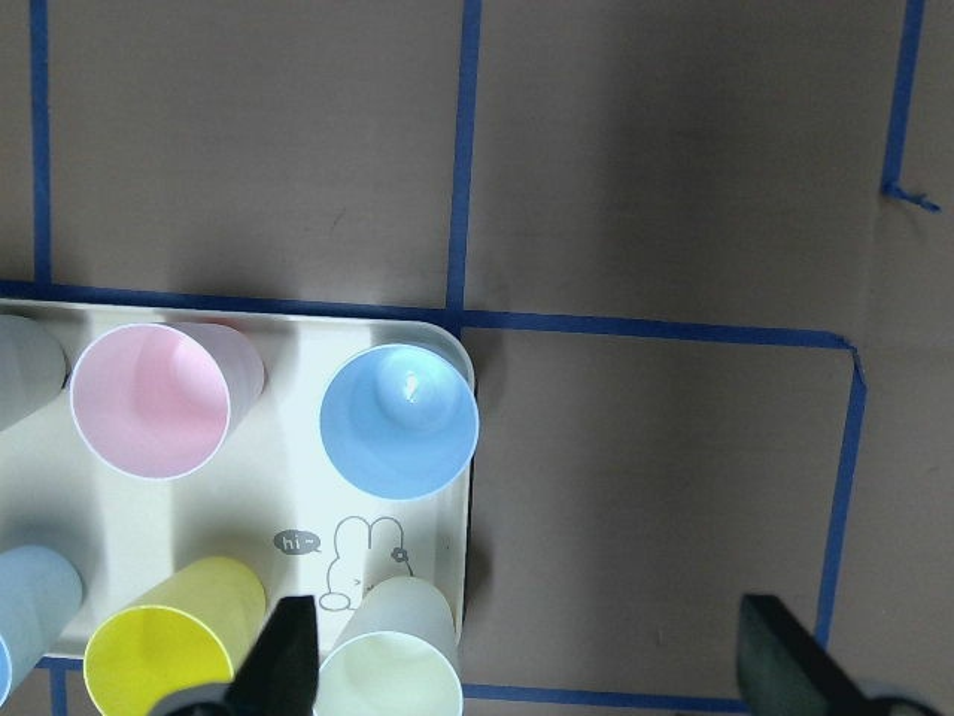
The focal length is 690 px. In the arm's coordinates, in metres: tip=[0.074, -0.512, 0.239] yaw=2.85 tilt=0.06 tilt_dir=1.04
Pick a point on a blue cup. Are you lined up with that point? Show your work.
Blue cup: at (398, 421)
Where the gripper would land: (508, 391)
Offset right in the picture ≈ -0.064 m
Offset up in the picture ≈ -0.017 m
Picture right, in the arm's axes = (cos(yaw), sin(yaw)) = (cos(2.85), sin(2.85)) = (-0.958, 0.287)
Picture up, in the arm's axes = (-sin(yaw), cos(yaw)) = (-0.287, -0.958)
Move = offset right × picture right + offset up × picture up = -0.064 × (-0.958, 0.287) + (-0.017) × (-0.287, -0.958) = (0.066, -0.002) m
Target = tip + move = (0.074, -0.512) + (0.066, -0.002) = (0.140, -0.514) m
Distance to move = √(0.066² + (-0.002)²) = 0.066 m
Lined up (within 0.02 m)? 0.066 ≥ 0.02, so no
